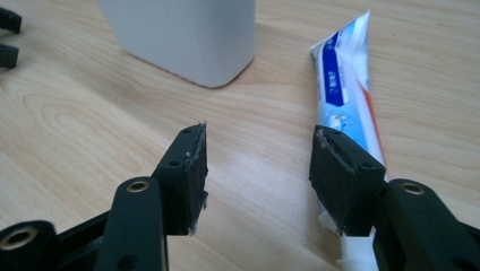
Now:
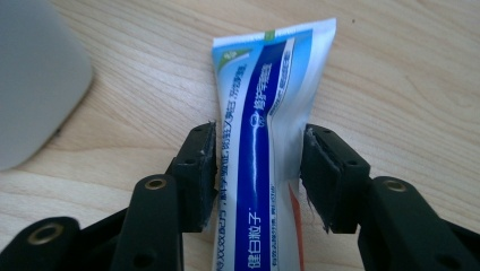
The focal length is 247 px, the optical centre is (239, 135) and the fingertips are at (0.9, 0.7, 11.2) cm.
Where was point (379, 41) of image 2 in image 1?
[413, 42]
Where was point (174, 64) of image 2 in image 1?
[292, 53]
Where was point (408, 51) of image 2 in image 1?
[434, 46]
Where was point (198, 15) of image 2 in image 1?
[302, 35]
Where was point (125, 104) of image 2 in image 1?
[268, 67]
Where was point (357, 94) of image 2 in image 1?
[401, 64]
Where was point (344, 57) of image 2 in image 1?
[390, 49]
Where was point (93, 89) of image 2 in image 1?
[252, 62]
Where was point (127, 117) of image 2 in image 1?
[270, 72]
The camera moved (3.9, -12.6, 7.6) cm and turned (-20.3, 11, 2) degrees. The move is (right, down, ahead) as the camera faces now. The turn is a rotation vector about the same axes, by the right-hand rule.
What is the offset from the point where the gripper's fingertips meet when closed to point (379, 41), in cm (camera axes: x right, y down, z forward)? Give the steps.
In image 1: (413, 42)
Lens distortion: small
With the camera's turn undone = (413, 42) rotated by (20.3, -11, -2) degrees = (373, -65)
Disparity in y = -65 - 41 = -106 px
Pixels from centre = -65 - 135 = -200 px
Depth = (focal length * move down - pixels from centre * move ahead) / disparity = (247 * (-12.6) - (-200) * 7.6) / (-106) = (-3112.2 - (-1520)) / (-106) = -1592.2 / (-106) = 15.0 cm
Right of the camera = (x - centre x) * depth / focal length = (379 - 239) * 15.0 / 247 = 8.5 cm
Down from the camera = (y - centre y) * depth / focal length = (41 - 135) * 15.0 / 247 = -5.7 cm
Offset = (right, down, depth) - fingertips = (8.5, -5.7, 15.0) - (0.9, 0.7, 11.2) = (7.6, -6.4, 3.8) cm
Between the fingers? no
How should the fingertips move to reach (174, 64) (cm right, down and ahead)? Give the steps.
In image 1: (292, 53)
Lens distortion: small
With the camera's turn undone = (292, 53) rotated by (20.3, -11, -2) degrees = (244, -60)
Disparity in y = -60 - 64 = -124 px
Pixels from centre = -60 - 135 = -195 px
Depth = (focal length * move down - pixels from centre * move ahead) / disparity = (247 * (-12.6) - (-195) * 7.6) / (-124) = (-3112.2 - (-1482)) / (-124) = -1630.2 / (-124) = 13.1 cm
Right of the camera = (x - centre x) * depth / focal length = (174 - 239) * 13.1 / 247 = -3.4 cm
Down from the camera = (y - centre y) * depth / focal length = (64 - 135) * 13.1 / 247 = -3.8 cm
Offset = (right, down, depth) - fingertips = (-3.4, -3.8, 13.1) - (0.9, 0.7, 11.2) = (-4.3, -4.5, 1.9) cm
Between the fingers? no
